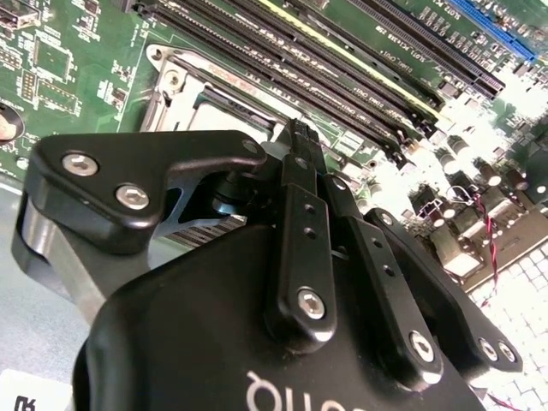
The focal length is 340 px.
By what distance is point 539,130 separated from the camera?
0.177 meters

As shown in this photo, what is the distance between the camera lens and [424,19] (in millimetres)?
149

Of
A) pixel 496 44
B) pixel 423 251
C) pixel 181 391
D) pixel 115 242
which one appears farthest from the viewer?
pixel 496 44

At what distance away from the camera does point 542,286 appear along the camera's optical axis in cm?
16.4

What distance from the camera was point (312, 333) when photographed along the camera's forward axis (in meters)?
0.065

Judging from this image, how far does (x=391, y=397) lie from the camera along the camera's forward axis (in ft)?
0.222

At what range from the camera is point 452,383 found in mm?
79

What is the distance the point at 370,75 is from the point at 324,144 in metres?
0.043

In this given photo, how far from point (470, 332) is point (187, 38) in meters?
0.163

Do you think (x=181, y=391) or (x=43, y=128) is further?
(x=43, y=128)

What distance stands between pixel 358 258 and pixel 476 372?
0.133 ft

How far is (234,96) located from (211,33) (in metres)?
0.031

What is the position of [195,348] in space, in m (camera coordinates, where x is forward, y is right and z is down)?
(0.058, -0.013, 0.025)

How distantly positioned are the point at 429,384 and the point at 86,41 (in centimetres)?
19.3

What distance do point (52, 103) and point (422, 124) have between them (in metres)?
0.194

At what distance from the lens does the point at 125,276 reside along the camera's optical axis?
0.070 metres

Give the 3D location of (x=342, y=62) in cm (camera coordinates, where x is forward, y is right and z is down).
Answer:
(15.9, 3.3, -6.7)

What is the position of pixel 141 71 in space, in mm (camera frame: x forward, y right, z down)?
(170, -66, -67)

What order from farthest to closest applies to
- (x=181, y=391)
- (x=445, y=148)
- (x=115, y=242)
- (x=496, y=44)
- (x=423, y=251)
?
(x=445, y=148), (x=496, y=44), (x=423, y=251), (x=115, y=242), (x=181, y=391)

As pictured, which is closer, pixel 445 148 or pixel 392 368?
pixel 392 368

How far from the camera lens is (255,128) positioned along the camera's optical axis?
179 mm

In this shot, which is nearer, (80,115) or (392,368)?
(392,368)

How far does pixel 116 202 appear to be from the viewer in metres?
0.071
